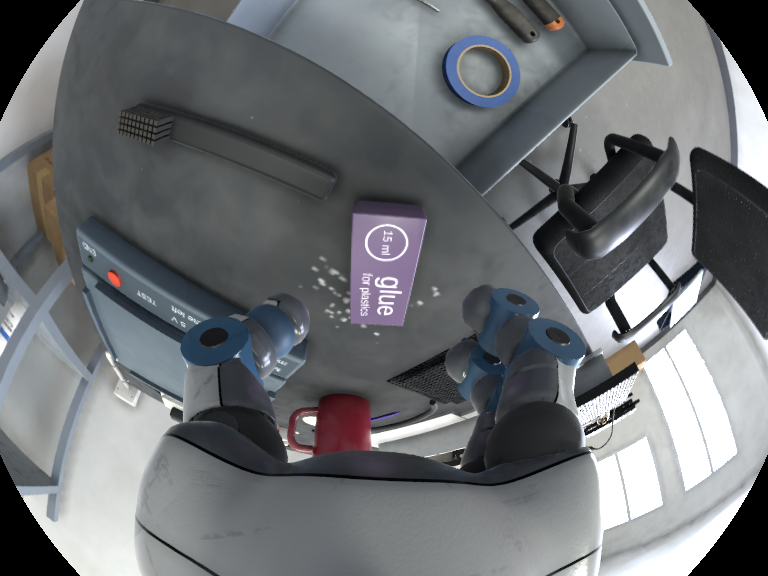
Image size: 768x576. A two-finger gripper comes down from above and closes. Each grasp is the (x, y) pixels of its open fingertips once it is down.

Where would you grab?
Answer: [[465, 31], [474, 56]]

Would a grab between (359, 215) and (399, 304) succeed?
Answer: No

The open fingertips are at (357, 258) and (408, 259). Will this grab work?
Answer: No

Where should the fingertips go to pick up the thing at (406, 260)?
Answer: [[336, 262], [427, 268]]

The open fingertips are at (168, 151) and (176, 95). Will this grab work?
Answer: Yes

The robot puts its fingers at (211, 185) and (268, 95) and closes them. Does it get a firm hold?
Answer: Yes

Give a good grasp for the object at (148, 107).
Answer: [[214, 168], [232, 106]]

